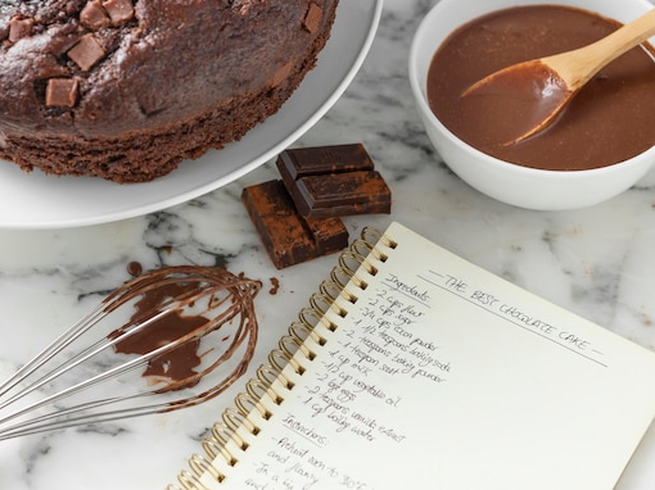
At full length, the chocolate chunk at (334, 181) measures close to 5.5 cm.
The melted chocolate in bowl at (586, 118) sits 66.3 cm from the camera.
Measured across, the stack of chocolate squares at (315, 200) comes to 6.2 cm.
